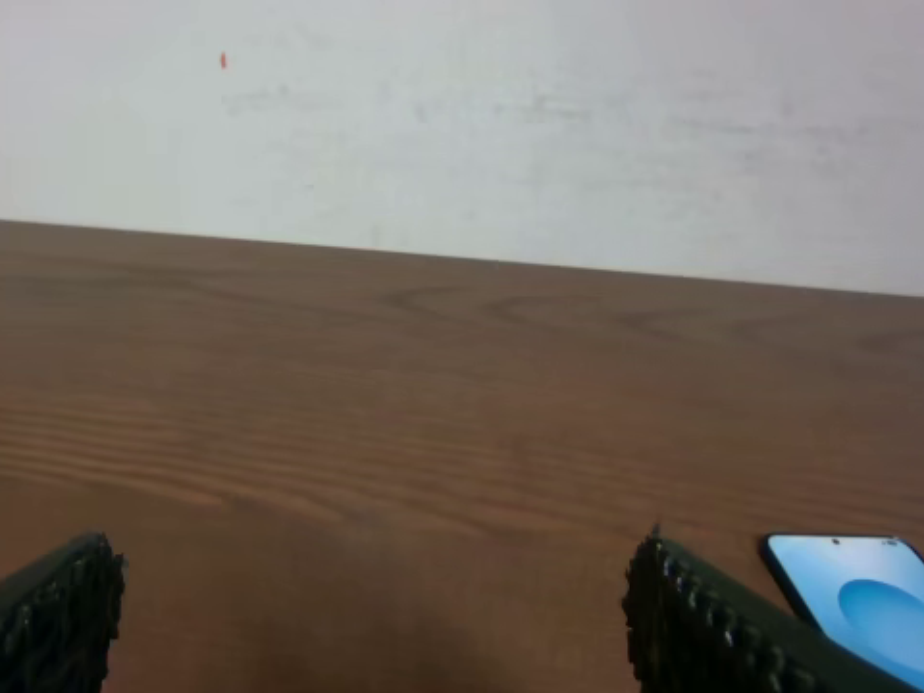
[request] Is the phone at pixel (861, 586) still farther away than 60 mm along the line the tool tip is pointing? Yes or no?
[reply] yes
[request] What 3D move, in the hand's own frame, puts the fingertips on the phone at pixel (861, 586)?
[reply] 8.8 in to the right; 6.1 in down; 5.5 in forward
